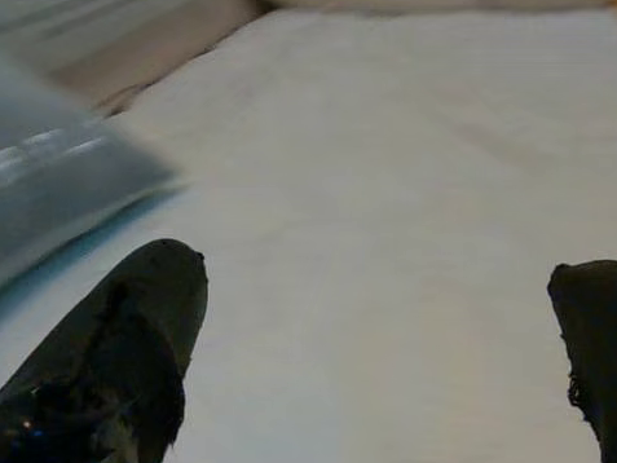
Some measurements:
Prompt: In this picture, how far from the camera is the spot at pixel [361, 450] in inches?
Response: 10.4 inches

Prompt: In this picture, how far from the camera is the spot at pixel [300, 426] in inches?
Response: 11.0 inches

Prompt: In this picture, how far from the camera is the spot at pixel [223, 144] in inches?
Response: 22.5 inches

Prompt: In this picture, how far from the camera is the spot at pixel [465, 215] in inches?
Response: 16.9 inches

